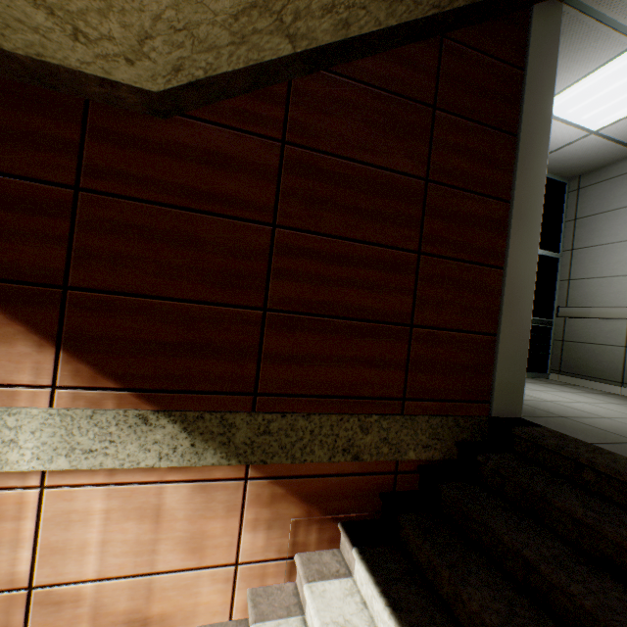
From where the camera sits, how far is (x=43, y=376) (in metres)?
1.55

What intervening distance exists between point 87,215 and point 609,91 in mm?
4958

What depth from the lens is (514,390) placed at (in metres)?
2.37

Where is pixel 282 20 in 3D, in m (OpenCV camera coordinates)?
(-0.14, -1.31, 1.40)

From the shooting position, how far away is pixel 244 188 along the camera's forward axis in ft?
5.93

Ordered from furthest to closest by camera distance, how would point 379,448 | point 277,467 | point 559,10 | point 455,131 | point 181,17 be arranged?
point 559,10, point 455,131, point 379,448, point 277,467, point 181,17

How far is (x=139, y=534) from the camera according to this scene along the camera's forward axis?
1.69 meters

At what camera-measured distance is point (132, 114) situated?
1.64 m

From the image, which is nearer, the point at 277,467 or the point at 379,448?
the point at 277,467

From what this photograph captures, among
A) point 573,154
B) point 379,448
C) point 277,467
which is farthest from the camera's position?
point 573,154

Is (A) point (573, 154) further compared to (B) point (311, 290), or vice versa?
(A) point (573, 154)

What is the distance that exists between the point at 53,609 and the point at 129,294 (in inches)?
64.5

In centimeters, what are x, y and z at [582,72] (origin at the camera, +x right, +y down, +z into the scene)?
(267, -239, 311)

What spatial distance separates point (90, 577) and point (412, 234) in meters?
2.69

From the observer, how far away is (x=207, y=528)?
1.79m

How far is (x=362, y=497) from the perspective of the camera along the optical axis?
2.06 metres

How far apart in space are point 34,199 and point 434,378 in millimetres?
2519

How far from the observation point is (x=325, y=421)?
6.38ft

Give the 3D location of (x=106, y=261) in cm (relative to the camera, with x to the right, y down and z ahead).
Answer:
(-107, -27, 162)

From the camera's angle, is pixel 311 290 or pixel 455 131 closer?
pixel 311 290

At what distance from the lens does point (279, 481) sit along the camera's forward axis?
190cm

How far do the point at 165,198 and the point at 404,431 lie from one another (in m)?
2.04

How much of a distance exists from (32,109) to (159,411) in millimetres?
1616
